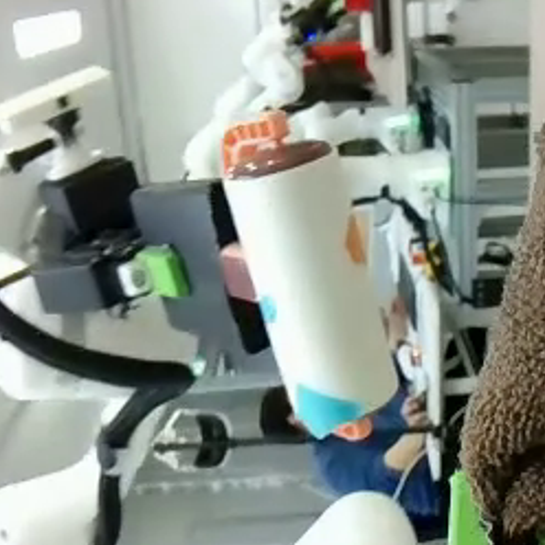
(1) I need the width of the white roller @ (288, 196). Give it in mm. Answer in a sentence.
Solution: In reality, the white roller @ (288, 196) is 41 mm wide.
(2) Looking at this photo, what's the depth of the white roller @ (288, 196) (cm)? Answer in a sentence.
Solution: The camera sees the white roller @ (288, 196) at a depth of 27.9 cm.
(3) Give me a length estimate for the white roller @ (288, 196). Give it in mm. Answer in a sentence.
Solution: In the real world, the longest dimension of the white roller @ (288, 196) is about 106 mm.
